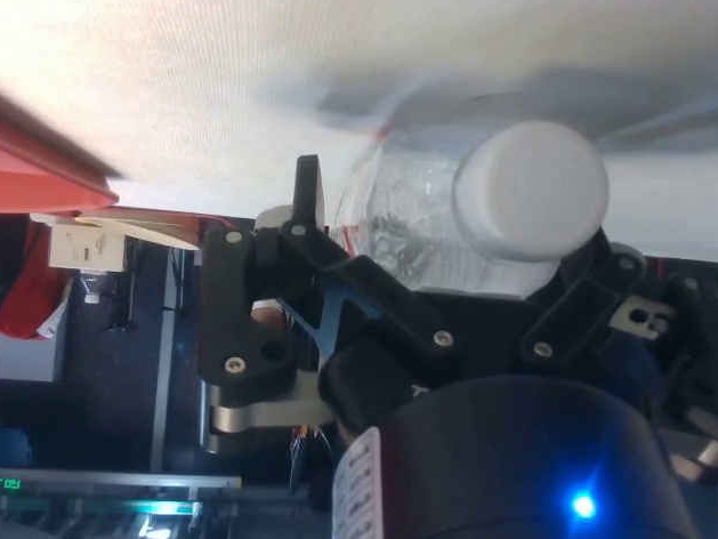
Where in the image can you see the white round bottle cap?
[530, 190]

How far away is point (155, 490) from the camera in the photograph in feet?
14.21

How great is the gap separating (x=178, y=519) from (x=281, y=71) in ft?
14.82

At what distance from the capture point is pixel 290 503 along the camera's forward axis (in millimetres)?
4495

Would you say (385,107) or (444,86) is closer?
(444,86)

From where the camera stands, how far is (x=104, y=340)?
435.4 cm

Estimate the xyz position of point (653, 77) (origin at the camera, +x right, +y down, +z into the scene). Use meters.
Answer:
(0.070, -0.046, 0.168)

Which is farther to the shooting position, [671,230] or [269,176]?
[671,230]

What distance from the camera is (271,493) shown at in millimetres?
4474

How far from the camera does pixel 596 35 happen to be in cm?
14.4

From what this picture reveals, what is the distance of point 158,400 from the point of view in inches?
173.45

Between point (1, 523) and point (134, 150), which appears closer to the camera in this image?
point (134, 150)

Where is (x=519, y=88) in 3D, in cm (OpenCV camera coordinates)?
(4.3, -4.8, 18.5)

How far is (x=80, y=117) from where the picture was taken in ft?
0.89

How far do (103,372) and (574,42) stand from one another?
457.0 centimetres

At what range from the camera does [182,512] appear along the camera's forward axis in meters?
4.28

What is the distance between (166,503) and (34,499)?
804mm

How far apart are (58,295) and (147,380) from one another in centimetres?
194.1
